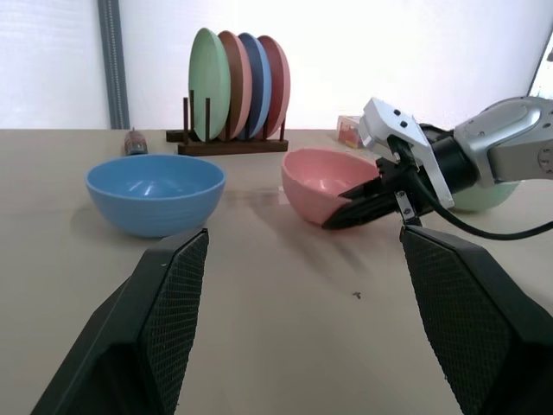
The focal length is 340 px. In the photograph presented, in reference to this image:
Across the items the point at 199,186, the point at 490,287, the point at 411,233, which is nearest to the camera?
the point at 490,287

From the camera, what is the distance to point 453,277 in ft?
0.25

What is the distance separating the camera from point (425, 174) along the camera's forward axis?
282mm

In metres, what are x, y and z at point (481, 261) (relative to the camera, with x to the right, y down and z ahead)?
(0.044, 0.011, 0.073)

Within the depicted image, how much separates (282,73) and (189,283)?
0.55 metres

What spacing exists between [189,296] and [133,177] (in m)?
0.34

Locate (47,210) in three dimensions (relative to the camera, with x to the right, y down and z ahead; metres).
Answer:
(-0.252, 0.001, 0.375)

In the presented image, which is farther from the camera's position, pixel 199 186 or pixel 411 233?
pixel 199 186

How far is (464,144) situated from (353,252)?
0.14 m

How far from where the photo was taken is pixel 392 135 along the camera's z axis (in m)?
0.28

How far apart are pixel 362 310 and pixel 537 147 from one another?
18.1 centimetres

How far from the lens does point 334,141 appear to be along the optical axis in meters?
0.80

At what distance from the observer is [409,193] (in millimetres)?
285

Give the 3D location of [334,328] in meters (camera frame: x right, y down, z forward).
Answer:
(0.041, 0.084, 0.242)

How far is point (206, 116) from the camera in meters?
0.60

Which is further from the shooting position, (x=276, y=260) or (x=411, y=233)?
(x=276, y=260)

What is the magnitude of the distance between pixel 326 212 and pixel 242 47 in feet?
1.12

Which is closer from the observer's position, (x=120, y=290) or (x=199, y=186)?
(x=120, y=290)

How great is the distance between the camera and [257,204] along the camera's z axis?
1.420 ft

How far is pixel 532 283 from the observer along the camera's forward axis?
29.8 centimetres

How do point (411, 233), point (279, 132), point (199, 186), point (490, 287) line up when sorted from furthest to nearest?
point (279, 132)
point (199, 186)
point (411, 233)
point (490, 287)

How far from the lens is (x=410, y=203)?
0.28 metres

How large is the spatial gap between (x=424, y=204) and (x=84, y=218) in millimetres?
337
